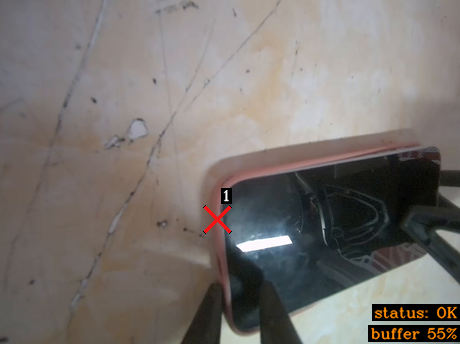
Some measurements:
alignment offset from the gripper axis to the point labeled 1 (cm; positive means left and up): (0.8, 3.4)
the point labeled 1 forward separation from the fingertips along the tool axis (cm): 1.0
